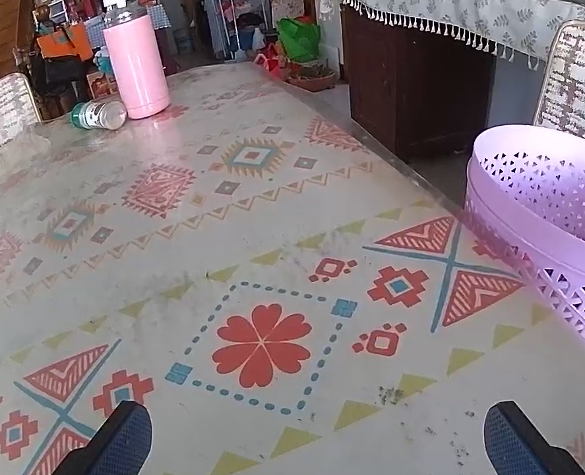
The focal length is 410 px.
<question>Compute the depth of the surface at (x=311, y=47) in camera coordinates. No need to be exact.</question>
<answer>Approx. 286 centimeters.</answer>
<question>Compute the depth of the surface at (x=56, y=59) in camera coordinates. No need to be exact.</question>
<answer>Approx. 217 centimeters.</answer>
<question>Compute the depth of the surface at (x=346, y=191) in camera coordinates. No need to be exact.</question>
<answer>Approx. 32 centimeters.</answer>
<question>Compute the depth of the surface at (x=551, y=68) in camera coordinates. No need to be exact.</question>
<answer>Approx. 53 centimeters.</answer>
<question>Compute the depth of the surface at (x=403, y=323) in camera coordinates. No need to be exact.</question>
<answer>Approx. 21 centimeters.</answer>
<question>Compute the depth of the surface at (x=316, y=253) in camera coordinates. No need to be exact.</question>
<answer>Approx. 26 centimeters.</answer>
